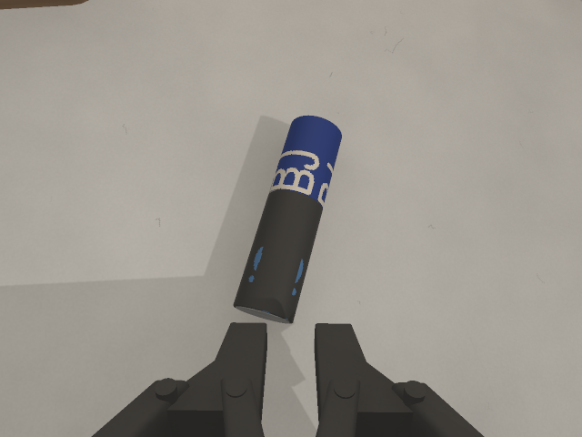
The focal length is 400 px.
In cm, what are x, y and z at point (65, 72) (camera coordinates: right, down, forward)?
(-7.9, -5.1, 14.3)

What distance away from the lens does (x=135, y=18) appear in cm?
15.4

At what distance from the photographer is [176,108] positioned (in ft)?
0.48

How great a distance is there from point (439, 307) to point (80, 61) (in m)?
0.15

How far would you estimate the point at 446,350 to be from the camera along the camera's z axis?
134 millimetres

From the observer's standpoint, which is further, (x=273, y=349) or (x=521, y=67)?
(x=521, y=67)

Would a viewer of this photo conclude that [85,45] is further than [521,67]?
No

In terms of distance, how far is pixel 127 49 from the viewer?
5.88 inches

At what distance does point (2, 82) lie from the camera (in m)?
0.14

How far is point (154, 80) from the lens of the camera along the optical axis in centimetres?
14.7

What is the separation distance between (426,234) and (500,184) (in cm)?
3.9

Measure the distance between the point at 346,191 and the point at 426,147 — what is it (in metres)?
0.04

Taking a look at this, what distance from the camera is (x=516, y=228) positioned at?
0.15 meters

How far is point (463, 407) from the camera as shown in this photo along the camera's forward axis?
0.13 metres

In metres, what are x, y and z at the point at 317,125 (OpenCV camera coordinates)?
(0.009, -0.030, 0.131)

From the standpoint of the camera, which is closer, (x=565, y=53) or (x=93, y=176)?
(x=93, y=176)

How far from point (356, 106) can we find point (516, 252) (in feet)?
0.27
